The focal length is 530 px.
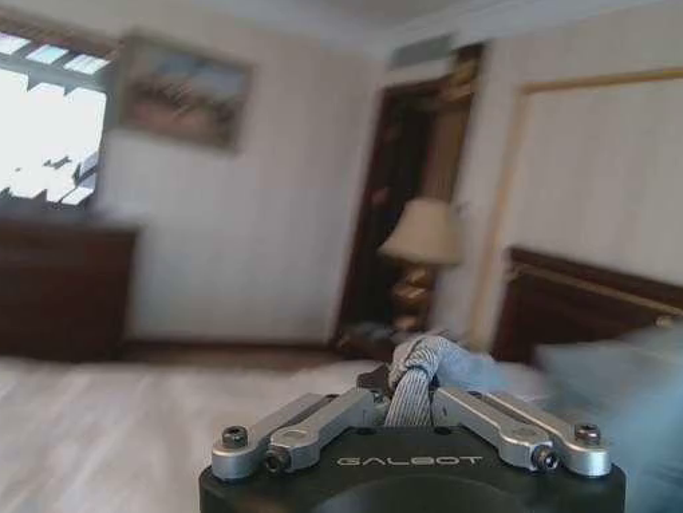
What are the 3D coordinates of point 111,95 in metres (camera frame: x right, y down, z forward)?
(-1.377, -0.965, 3.227)

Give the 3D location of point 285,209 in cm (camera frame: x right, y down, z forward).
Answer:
(-40.0, -34.0, 386.5)

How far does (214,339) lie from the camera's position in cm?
380.9

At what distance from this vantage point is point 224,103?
353.1 centimetres

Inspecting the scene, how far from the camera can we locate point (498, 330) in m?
2.540

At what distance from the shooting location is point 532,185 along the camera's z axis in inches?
99.86

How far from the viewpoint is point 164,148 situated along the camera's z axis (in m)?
3.423

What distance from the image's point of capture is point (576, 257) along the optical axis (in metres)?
2.264

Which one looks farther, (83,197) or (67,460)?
(83,197)

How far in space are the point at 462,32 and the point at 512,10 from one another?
1.330ft

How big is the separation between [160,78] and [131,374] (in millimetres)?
2292

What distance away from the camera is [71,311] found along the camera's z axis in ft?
9.593

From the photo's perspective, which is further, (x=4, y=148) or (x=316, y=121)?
(x=316, y=121)

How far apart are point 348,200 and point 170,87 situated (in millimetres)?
1475

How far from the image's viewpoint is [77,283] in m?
2.916

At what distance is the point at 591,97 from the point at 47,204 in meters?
2.935

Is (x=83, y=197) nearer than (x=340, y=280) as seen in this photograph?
Yes
